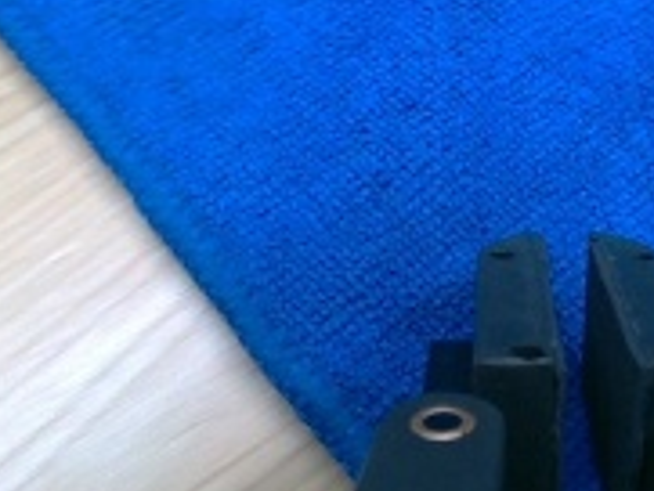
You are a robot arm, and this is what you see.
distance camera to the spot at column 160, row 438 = 13.1cm
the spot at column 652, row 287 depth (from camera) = 8.6cm
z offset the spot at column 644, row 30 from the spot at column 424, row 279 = 3.0cm
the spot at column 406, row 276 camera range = 13.1cm
